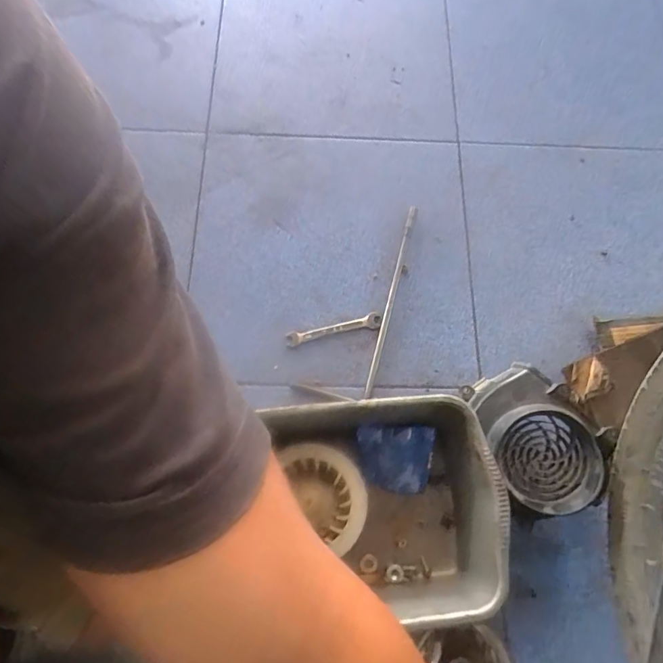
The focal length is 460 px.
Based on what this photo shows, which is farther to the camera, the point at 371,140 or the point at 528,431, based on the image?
the point at 371,140

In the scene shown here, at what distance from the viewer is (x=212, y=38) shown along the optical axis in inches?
34.71

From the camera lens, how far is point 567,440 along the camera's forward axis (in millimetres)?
521

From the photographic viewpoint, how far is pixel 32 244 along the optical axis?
12.5cm

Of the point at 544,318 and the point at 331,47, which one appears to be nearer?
the point at 544,318

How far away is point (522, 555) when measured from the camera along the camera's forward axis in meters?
0.55

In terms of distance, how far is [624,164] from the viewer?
28.86 inches

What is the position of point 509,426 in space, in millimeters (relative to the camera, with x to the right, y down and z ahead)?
(203, 109, 528)

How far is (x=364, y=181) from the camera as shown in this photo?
74.6 cm

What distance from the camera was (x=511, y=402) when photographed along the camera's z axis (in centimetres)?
53.5

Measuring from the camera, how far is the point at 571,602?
1.777ft

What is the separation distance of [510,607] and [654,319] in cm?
42.6

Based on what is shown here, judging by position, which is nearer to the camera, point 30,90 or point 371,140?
point 30,90

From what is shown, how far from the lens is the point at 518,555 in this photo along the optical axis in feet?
1.81

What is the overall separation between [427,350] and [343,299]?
138 mm

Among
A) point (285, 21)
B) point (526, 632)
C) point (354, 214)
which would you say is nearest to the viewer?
point (526, 632)

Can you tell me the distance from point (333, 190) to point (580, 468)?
52.0 cm

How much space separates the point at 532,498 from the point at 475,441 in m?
0.10

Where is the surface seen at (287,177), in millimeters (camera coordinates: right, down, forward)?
(-71, -247, 739)

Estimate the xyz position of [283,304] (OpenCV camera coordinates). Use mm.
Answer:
(-69, -39, 662)

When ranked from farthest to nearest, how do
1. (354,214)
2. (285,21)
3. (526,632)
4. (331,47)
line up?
(285,21) > (331,47) > (354,214) > (526,632)

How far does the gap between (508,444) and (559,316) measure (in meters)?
0.23

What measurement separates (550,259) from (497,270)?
85 millimetres
